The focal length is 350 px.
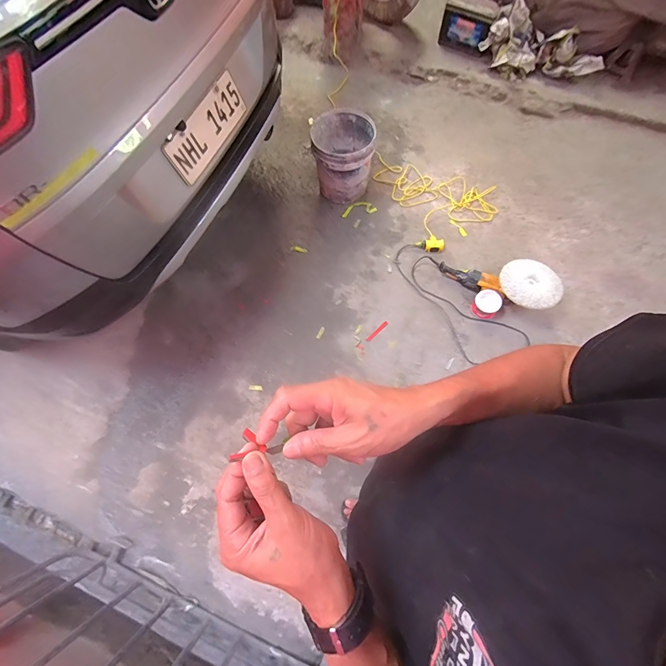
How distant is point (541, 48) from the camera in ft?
6.12

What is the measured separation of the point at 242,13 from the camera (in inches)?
42.24

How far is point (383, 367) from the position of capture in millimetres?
1454

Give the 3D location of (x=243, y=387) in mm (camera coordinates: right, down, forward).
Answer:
(-372, 229, 1442)

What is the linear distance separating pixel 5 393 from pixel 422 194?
2058mm

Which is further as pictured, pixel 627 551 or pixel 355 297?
pixel 355 297

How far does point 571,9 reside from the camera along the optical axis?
1.80 meters

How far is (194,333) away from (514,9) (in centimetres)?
225.6

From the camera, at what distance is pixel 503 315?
4.852 feet

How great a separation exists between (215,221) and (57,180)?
1044mm

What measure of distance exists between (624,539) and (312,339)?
1.35 m

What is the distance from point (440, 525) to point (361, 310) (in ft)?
4.24

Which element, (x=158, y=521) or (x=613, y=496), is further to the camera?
(x=158, y=521)

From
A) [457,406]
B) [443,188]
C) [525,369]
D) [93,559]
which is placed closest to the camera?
[457,406]

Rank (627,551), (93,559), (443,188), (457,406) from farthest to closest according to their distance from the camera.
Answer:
(443,188) > (93,559) > (457,406) > (627,551)

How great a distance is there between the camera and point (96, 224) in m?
0.89

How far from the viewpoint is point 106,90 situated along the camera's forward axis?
829 millimetres

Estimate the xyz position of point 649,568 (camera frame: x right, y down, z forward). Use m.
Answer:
(0.159, 0.118, 0.173)

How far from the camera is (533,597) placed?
0.21 meters

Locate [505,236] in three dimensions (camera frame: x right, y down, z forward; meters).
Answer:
(0.832, -0.464, 1.662)

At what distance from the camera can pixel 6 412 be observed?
1375 mm

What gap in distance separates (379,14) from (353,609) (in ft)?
9.21

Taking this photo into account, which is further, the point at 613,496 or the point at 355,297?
the point at 355,297
